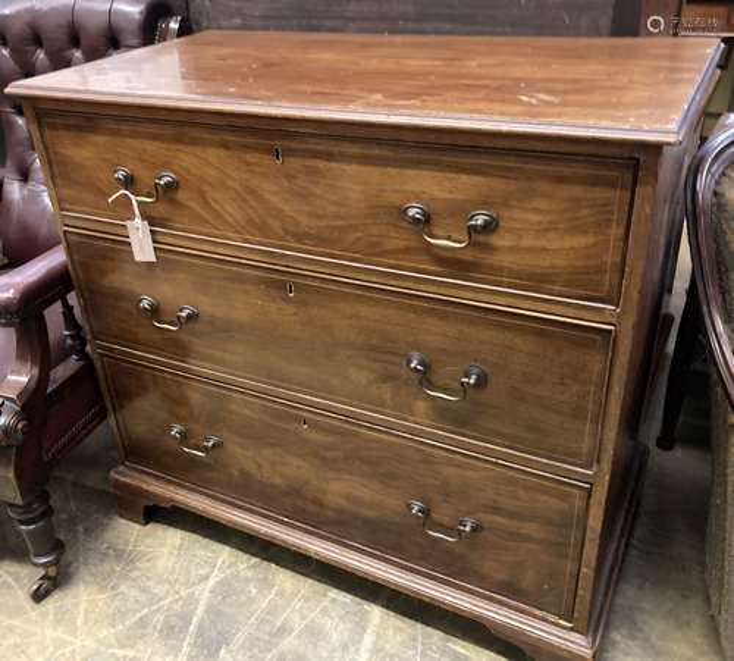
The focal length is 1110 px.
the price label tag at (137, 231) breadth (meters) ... 0.03
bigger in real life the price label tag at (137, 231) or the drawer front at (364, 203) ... drawer front
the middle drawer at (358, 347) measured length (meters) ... 0.76
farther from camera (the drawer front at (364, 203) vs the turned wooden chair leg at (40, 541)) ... turned wooden chair leg
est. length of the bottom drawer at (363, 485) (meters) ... 0.77
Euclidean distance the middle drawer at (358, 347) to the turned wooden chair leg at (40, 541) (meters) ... 0.68
